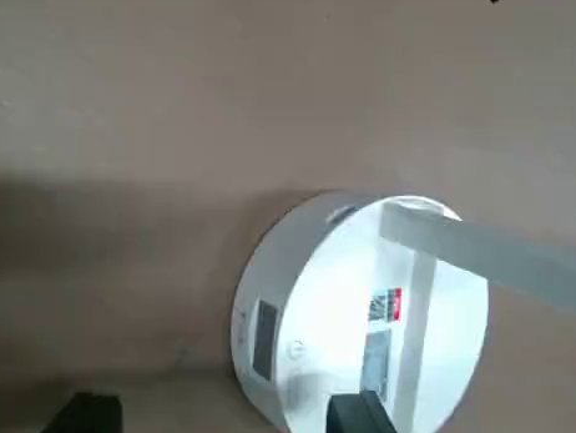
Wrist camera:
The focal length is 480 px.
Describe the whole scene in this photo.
A round white object with a flat face and a curved side sits on a plain brownish surface, with a pale strip extending from it toward the right edge. Dark gripper tips show along the bottom of the view. A shadow falls across the surface on the left.
I'd like the distance from the camera to point x=148, y=404.
18.0cm.
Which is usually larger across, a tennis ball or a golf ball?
A tennis ball is larger across than a golf ball.
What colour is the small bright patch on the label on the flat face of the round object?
Red
Give me the depth of the point seen at x=296, y=351.
17.0cm.
How much farther into the scene does point x=559, y=190 lie than point x=571, y=307?
18.8cm.
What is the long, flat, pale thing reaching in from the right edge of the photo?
A pale strip, possibly tape or a strap
Work out how far the point seen at x=296, y=351 is from point x=362, y=14.
14.6cm.
